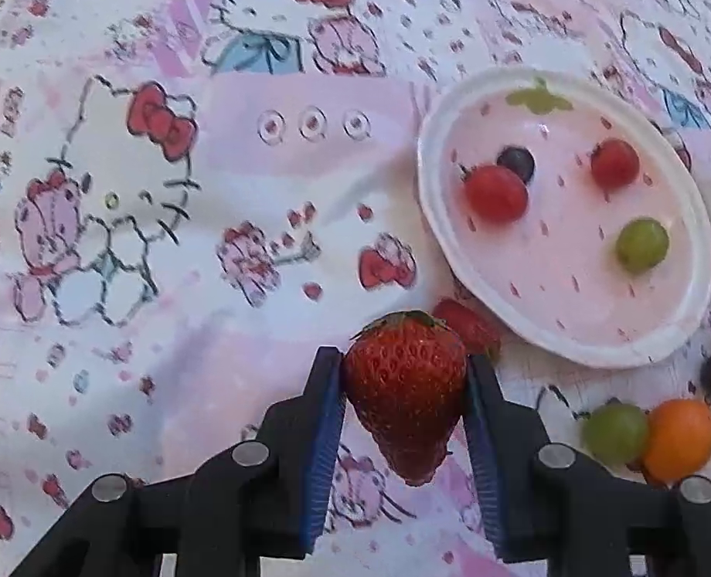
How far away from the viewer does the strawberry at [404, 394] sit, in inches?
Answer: The camera is separated from the strawberry at [404, 394] by 4.3 inches.
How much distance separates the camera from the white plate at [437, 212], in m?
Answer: The depth of the white plate at [437, 212] is 0.223 meters.
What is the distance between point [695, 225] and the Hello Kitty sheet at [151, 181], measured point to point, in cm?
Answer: Point [695, 225] and the Hello Kitty sheet at [151, 181] are 32.3 centimeters apart.
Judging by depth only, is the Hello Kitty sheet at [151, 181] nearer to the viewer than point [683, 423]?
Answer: No
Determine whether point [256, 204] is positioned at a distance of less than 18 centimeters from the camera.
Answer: No
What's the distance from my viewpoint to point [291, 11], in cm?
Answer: The camera sees point [291, 11] at a depth of 26.9 centimeters.
